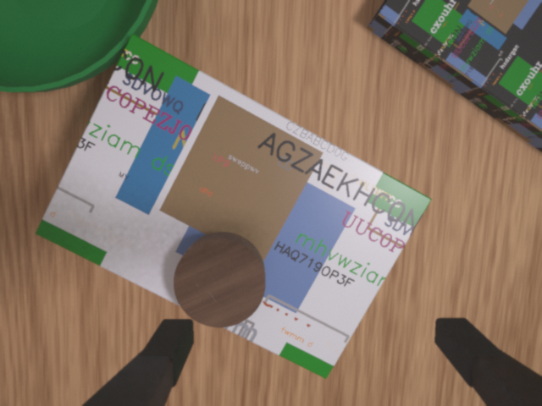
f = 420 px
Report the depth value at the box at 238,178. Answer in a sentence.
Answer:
The box at 238,178 sits about 25.3 centimetres away.
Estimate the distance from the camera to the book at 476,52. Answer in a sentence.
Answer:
The book at 476,52 sits about 29.6 centimetres away.
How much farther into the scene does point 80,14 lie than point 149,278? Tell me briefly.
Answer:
Looks like 5.5 centimetres.
